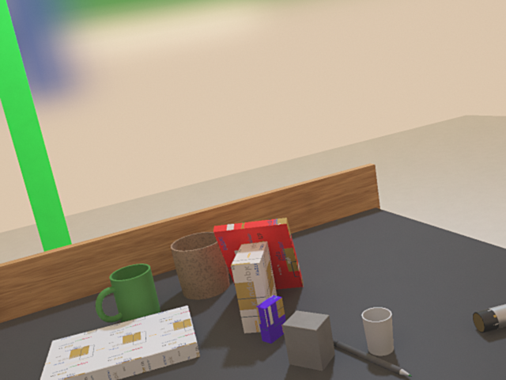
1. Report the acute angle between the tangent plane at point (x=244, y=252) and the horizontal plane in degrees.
0 degrees
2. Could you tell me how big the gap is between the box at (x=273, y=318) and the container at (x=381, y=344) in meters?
0.12 metres
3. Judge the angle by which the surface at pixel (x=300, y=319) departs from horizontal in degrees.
0 degrees
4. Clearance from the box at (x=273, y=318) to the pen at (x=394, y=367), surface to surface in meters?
0.07 metres
